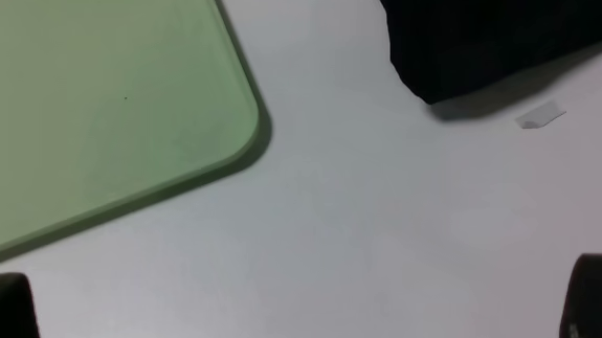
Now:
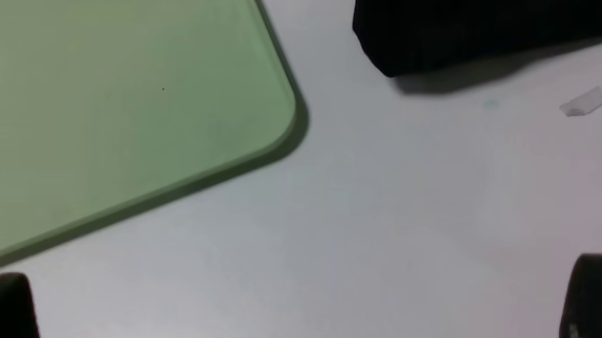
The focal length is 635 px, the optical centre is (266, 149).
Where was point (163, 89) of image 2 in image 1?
[126, 98]
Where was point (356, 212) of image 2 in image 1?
[318, 223]
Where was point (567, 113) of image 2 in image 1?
[522, 126]
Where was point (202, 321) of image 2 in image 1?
[163, 333]
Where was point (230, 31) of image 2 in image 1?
[194, 41]
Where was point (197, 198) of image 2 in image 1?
[159, 208]
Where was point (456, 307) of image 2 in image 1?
[415, 316]
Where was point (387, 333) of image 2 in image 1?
out of view
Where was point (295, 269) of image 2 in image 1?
[257, 280]
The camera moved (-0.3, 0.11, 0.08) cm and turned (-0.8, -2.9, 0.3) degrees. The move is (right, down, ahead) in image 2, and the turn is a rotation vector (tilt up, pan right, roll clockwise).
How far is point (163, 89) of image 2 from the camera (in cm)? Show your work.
Same point in image 1: (126, 98)
Lens distortion: small
With the camera's turn undone = (126, 98) rotated by (0.8, 2.9, -0.3) degrees = (159, 90)
Disparity in x = 159 - 163 = -4 px, too small to triangulate
Depth ≈ 43.6 cm
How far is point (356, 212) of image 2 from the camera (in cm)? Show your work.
Same point in image 1: (318, 223)
Lens distortion: small
With the camera's turn undone = (318, 223) rotated by (0.8, 2.9, -0.3) degrees = (351, 214)
Disparity in x = 351 - 356 = -5 px, too small to triangulate
Depth ≈ 36.9 cm
